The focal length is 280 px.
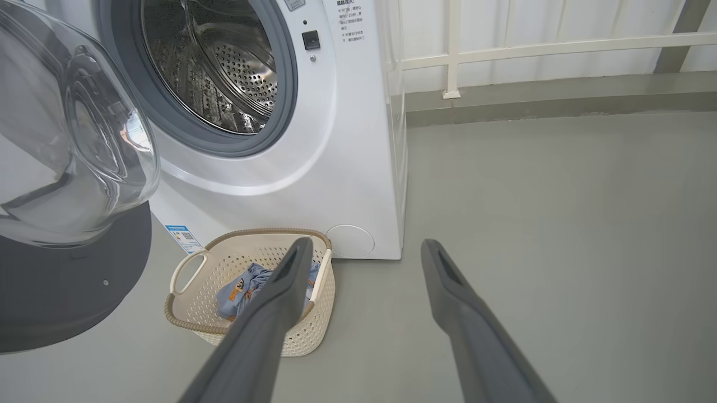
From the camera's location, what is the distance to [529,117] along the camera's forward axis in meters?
1.02

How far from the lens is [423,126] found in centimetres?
112.1

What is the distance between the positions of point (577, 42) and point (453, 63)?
1.351 ft

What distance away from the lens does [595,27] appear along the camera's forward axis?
2.928ft

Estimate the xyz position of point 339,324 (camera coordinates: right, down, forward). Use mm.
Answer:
(-32, 232, 516)

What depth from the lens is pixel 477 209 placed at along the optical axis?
697 mm

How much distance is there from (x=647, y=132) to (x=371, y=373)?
110.3 centimetres

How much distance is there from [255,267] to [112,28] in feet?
1.49

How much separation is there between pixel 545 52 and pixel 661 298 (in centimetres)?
88.0

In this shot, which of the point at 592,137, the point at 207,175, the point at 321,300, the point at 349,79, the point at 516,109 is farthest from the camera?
the point at 516,109

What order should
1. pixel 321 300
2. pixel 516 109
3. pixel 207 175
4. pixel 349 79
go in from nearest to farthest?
pixel 349 79 → pixel 321 300 → pixel 207 175 → pixel 516 109

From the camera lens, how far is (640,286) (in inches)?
18.41

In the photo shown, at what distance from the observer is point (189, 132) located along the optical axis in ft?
1.63

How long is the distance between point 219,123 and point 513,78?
1138 millimetres

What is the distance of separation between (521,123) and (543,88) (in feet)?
0.64

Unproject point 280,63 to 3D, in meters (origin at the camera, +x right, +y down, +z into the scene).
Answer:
(-0.106, -0.192, 0.381)

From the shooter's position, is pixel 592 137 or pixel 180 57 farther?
pixel 592 137

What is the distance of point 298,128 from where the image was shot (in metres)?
0.45

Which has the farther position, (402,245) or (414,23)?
(414,23)

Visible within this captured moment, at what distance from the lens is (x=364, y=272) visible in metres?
0.60

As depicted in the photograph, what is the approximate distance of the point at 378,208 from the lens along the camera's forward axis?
50.2 cm

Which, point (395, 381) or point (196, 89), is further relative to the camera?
point (196, 89)

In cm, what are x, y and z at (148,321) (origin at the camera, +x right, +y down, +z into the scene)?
(-45.9, 26.5, 59.7)
